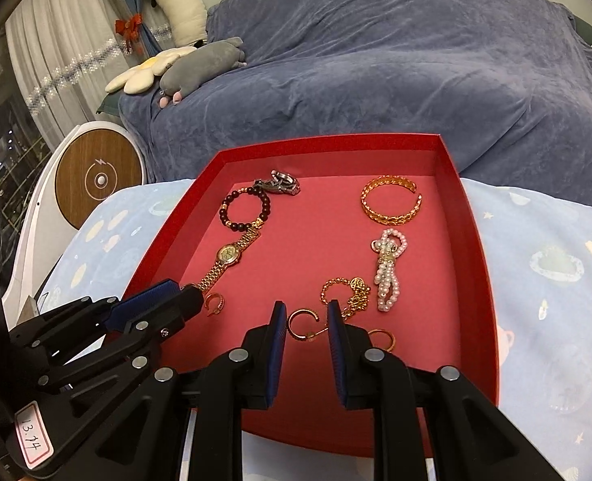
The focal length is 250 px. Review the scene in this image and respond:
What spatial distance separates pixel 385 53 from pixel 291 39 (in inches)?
18.30

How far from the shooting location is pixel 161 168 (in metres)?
0.998

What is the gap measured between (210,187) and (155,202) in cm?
14.4

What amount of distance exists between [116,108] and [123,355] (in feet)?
4.199

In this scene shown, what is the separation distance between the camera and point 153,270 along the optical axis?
0.612ft

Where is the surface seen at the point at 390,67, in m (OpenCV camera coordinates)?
(0.248, -0.463, 0.516)

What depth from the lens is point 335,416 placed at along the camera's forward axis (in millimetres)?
117

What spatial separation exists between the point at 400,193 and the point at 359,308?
0.393ft

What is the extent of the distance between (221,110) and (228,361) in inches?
33.22

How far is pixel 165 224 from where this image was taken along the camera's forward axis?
0.200 meters

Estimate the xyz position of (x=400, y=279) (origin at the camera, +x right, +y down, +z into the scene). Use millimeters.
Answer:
(74, 28, 165)

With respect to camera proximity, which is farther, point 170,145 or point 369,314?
point 170,145

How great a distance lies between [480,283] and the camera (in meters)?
0.106

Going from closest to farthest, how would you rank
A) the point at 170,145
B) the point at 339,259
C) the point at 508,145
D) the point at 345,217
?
the point at 339,259 < the point at 345,217 < the point at 508,145 < the point at 170,145

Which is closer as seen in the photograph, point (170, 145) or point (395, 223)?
point (395, 223)

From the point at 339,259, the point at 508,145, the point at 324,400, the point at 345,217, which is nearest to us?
the point at 324,400

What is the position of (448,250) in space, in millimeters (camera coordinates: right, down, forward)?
(117, 7, 166)

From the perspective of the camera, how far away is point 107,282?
0.819 feet

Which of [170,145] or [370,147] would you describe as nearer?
[370,147]

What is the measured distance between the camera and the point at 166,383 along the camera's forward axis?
0.203ft

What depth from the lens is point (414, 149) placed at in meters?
0.208

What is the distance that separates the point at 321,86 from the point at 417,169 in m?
0.509

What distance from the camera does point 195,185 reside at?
235mm
